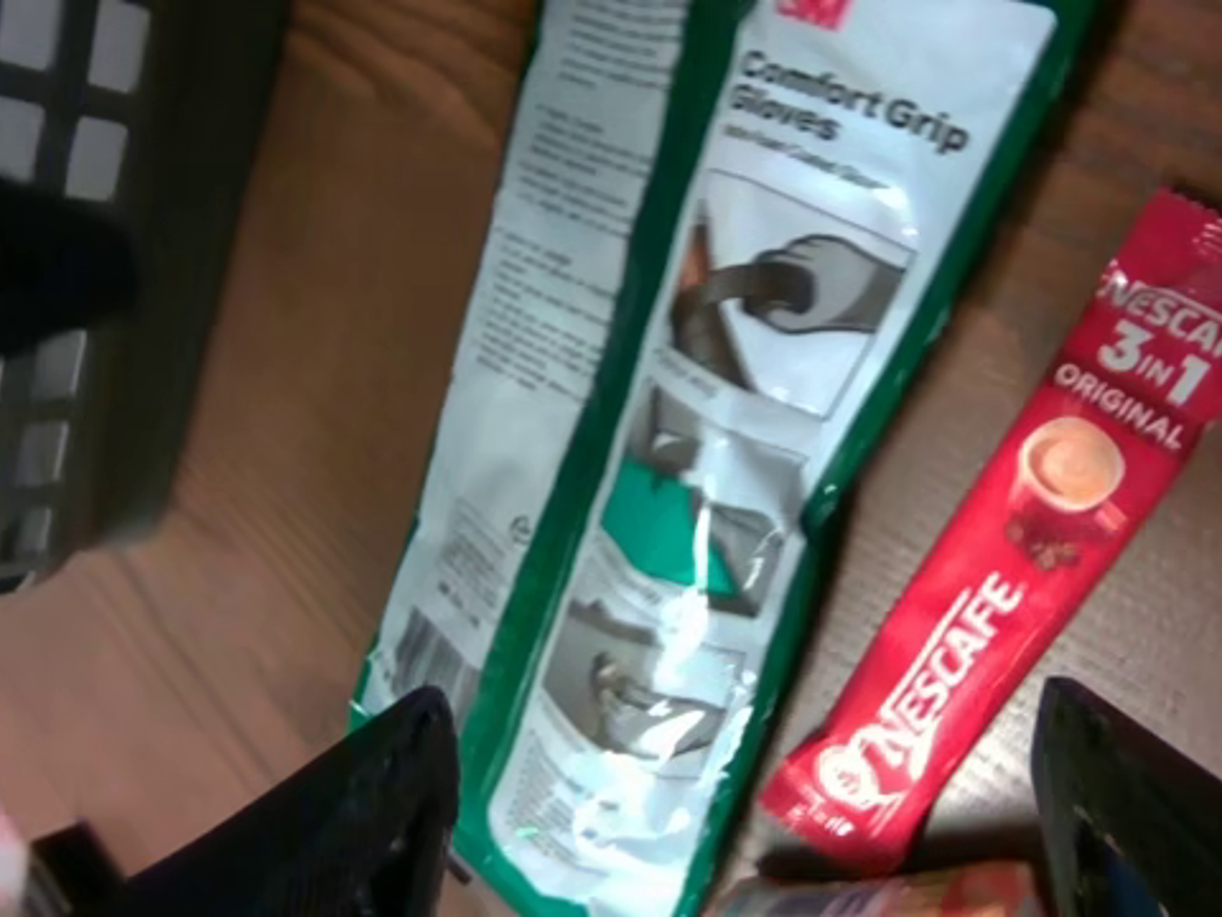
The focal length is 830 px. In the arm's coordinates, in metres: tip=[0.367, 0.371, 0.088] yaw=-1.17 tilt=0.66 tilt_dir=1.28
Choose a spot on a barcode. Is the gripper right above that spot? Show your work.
Barcode: at (428, 663)
Spot straight below the gripper: (949, 619)
Error right in the picture ≈ -0.154 m
Error up in the picture ≈ -0.033 m
Picture right, in the arm's axes = (cos(yaw), sin(yaw)) = (cos(-1.17), sin(-1.17)) = (0.390, -0.921)
Picture up, in the arm's axes = (-sin(yaw), cos(yaw)) = (0.921, 0.390)
Move = error right · picture right + error up · picture up = -0.154 · (0.390, -0.921) + (-0.033) · (0.921, 0.390) = (-0.090, 0.129) m
New position = tip + move = (0.367, 0.371) + (-0.090, 0.129) = (0.277, 0.500) m
Distance to move = √((-0.090)² + 0.129²) = 0.157 m
Lined up (within 0.02 m)? 0.157 ≥ 0.02, so no
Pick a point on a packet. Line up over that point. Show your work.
Packet: at (1210, 296)
Spot straight below the gripper: (949, 619)
Error right in the picture ≈ 0.045 m
Error up in the picture ≈ 0.061 m
Picture right, in the arm's axes = (cos(yaw), sin(yaw)) = (cos(-1.17), sin(-1.17)) = (0.390, -0.921)
Picture up, in the arm's axes = (-sin(yaw), cos(yaw)) = (0.921, 0.390)
Move = error right · picture right + error up · picture up = 0.045 · (0.390, -0.921) + 0.061 · (0.921, 0.390) = (0.074, -0.018) m
New position = tip + move = (0.367, 0.371) + (0.074, -0.018) = (0.441, 0.353) m
Distance to move = √(0.074² + (-0.018)²) = 0.076 m
Already lined up (within 0.02 m)? 0.076 ≥ 0.02, so no
